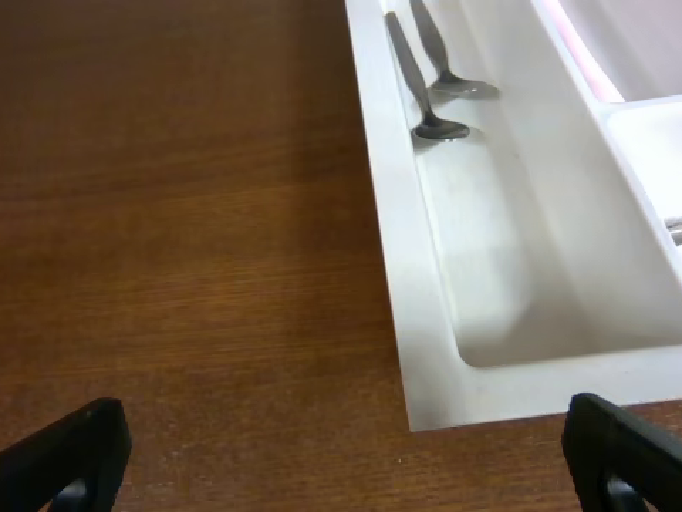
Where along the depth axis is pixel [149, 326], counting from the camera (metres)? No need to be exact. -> Pixel [149, 326] lies at roughly 0.22 metres from the camera.
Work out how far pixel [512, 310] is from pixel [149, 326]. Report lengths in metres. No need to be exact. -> The straight-line distance between pixel [512, 310] and pixel [149, 326] is 0.16 metres.
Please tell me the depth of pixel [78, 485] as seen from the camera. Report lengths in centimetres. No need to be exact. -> Seen from the camera, pixel [78, 485] lies at a depth of 8 centimetres.
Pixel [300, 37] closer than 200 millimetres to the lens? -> No.
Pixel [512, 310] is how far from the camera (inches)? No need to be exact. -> Pixel [512, 310] sits 8 inches from the camera.
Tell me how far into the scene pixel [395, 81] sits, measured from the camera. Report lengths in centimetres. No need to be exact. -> The depth of pixel [395, 81] is 21 centimetres.
